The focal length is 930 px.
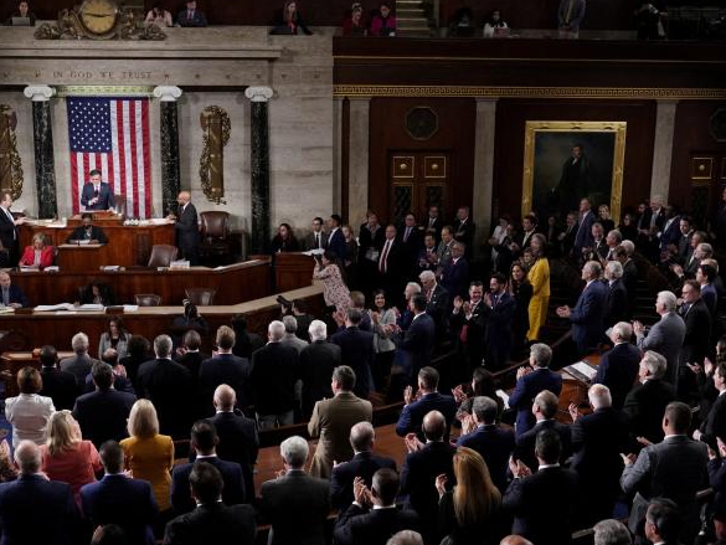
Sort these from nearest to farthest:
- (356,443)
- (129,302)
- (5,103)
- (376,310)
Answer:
(356,443) < (376,310) < (129,302) < (5,103)

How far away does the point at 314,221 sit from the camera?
1483 cm

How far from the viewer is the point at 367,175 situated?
16.4m

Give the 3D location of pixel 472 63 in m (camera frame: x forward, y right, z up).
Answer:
(15.95, 1.88, 3.60)

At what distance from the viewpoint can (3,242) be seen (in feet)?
48.2

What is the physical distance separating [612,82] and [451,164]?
3.15m

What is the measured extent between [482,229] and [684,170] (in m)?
3.85

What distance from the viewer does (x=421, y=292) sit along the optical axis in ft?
32.0

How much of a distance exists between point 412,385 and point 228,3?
30.2 ft

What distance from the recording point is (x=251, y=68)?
50.8 ft

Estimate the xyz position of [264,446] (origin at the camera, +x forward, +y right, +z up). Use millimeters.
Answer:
(7941, -837, -1484)

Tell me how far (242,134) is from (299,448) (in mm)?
11697

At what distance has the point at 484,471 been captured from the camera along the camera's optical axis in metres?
4.75

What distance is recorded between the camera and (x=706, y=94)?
53.9 ft

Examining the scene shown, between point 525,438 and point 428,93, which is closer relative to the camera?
point 525,438

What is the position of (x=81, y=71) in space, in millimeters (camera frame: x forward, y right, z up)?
(15157, -4601, 3285)

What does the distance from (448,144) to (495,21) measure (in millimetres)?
2284

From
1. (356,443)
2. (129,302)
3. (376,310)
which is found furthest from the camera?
(129,302)

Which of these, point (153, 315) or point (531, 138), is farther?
point (531, 138)

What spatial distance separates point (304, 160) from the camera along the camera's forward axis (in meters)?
16.0

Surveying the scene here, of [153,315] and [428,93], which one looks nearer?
[153,315]

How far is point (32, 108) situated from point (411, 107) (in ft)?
20.9

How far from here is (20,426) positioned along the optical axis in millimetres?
6694
